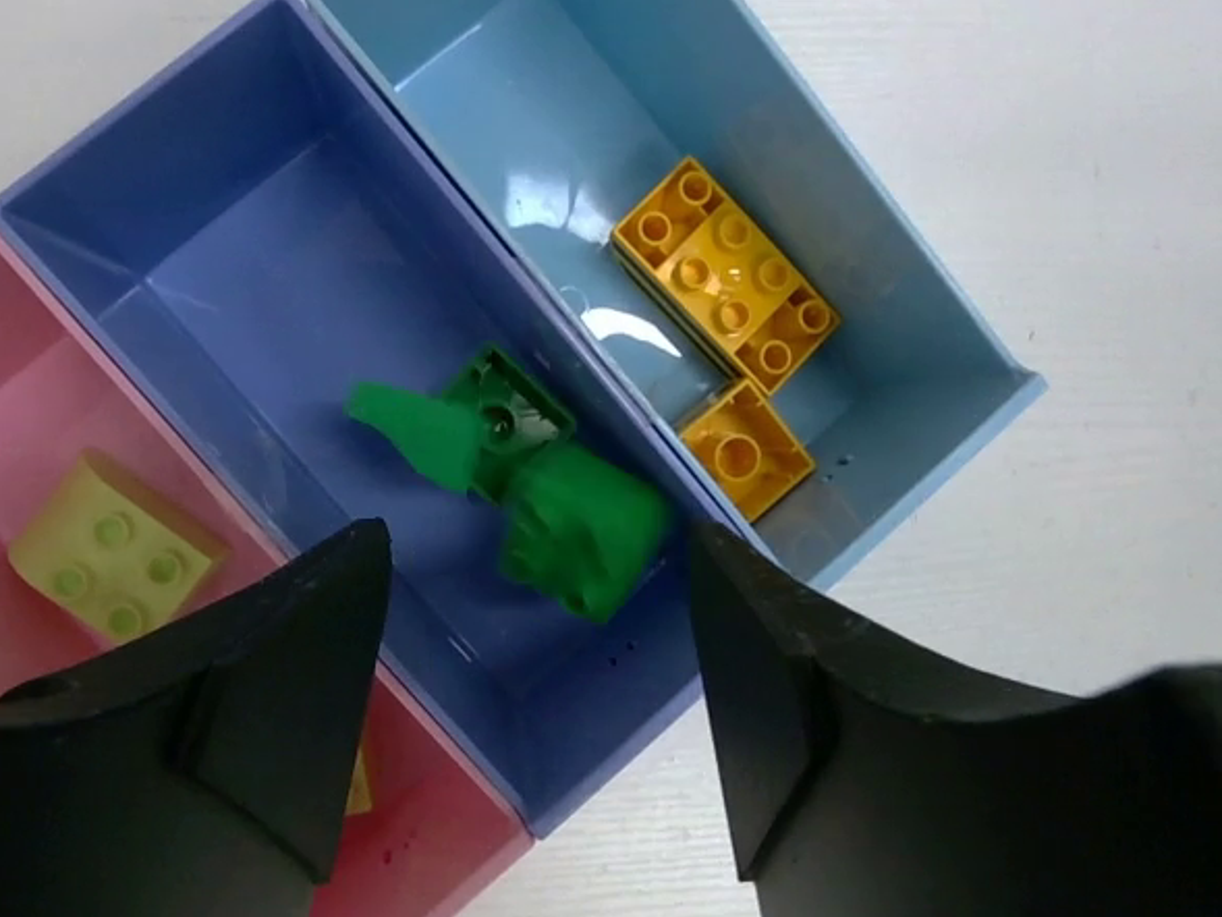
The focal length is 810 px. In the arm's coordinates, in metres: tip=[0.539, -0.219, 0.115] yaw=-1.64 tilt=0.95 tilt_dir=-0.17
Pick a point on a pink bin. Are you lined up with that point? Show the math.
Pink bin: pixel (3, 386)
Spot straight below the gripper: (512, 528)
Offset right in the picture ≈ -0.135 m
Offset up in the picture ≈ 0.038 m
Picture right, in the arm's axes = (cos(yaw), sin(yaw)) = (cos(-1.64), sin(-1.64)) = (-0.069, -0.998)
Picture up, in the arm's axes = (-sin(yaw), cos(yaw)) = (0.998, -0.069)
Move = offset right × picture right + offset up × picture up = -0.135 × (-0.069, -0.998) + 0.038 × (0.998, -0.069) = (0.047, 0.132) m
New position = tip + move = (0.539, -0.219) + (0.047, 0.132) = (0.586, -0.087) m
Distance to move = √(0.047² + 0.132²) = 0.140 m
Lined up (within 0.02 m)? 0.140 ≥ 0.02, so no
